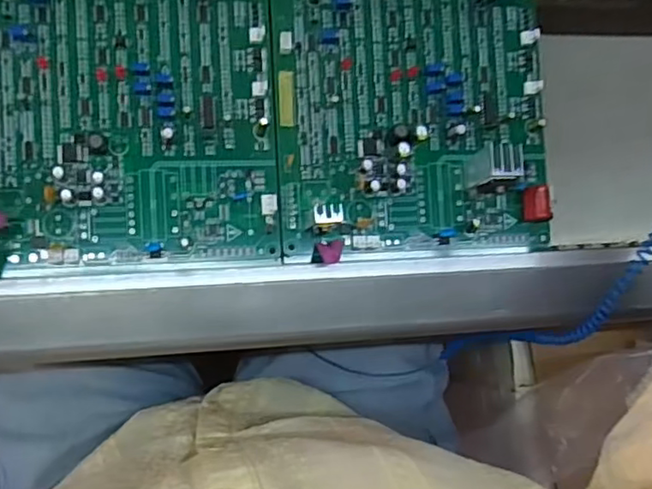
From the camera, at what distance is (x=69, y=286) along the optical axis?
0.341 meters

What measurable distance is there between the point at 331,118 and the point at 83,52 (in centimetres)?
15.5

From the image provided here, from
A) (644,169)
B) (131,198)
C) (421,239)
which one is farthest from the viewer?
(644,169)

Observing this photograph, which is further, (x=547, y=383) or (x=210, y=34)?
(x=547, y=383)

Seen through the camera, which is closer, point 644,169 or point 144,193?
point 144,193

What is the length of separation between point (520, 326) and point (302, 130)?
0.191 m

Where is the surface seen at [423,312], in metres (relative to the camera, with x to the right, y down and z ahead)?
(0.061, 0.043, 0.382)

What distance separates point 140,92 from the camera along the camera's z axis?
365mm

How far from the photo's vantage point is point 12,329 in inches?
13.12

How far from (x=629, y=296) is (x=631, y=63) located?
0.219 m

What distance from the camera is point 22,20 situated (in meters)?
0.355

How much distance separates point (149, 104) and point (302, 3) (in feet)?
0.383

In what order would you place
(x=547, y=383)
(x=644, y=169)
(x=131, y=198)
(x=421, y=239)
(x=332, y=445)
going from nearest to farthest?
(x=332, y=445) → (x=131, y=198) → (x=421, y=239) → (x=644, y=169) → (x=547, y=383)

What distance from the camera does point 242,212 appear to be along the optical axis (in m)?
0.374

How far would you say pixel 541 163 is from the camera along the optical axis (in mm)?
416

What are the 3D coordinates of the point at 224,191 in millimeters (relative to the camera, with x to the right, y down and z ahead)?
(-62, -32, 372)

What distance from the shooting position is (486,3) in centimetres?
41.8

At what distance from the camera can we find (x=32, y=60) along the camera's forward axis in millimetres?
355

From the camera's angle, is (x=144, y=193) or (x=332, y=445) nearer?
(x=332, y=445)

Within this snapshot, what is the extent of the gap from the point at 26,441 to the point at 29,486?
0.036 metres

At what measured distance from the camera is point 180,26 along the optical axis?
375 millimetres

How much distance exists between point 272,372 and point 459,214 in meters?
0.254

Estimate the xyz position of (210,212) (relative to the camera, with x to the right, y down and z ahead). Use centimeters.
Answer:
(-7.1, -1.9, 36.9)
